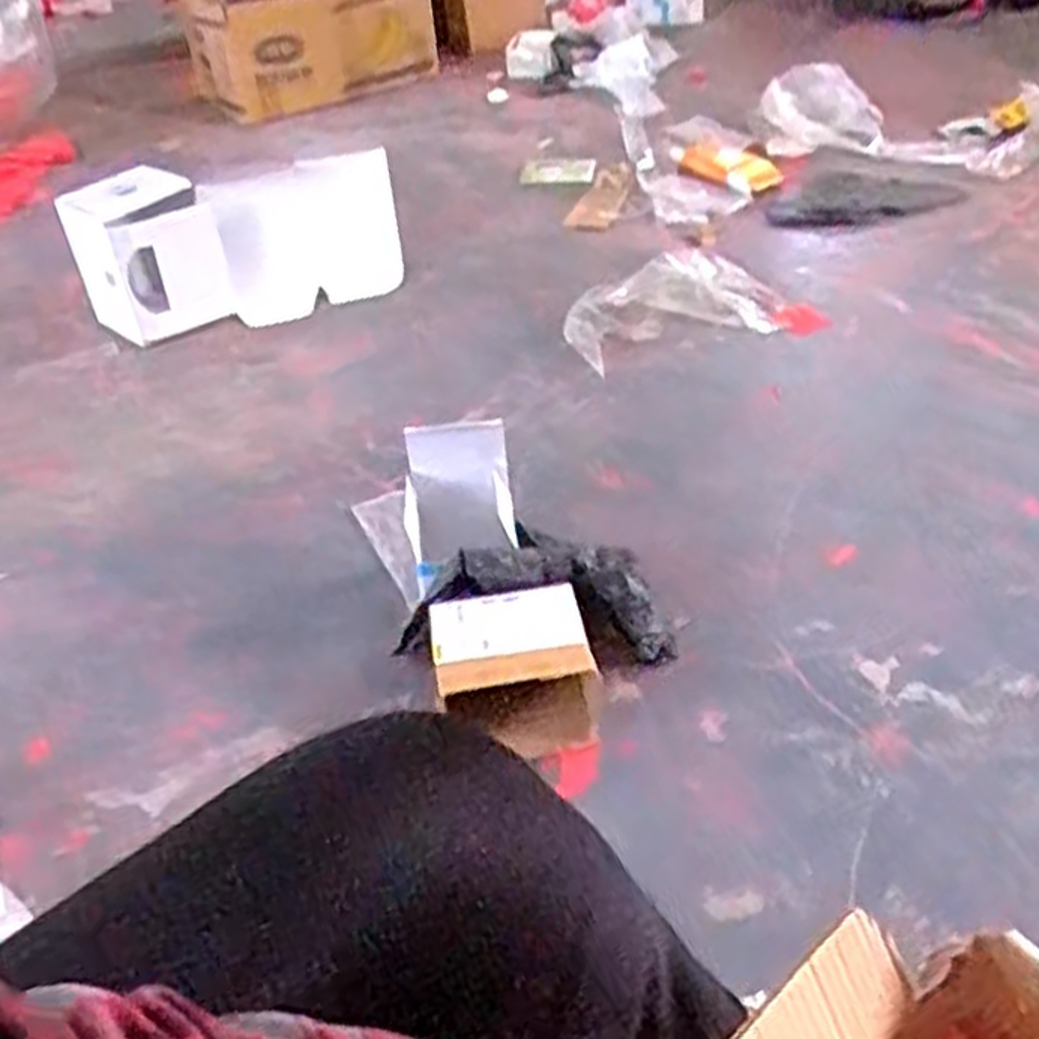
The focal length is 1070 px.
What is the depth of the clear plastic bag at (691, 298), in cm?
146.4
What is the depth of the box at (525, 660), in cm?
93.8
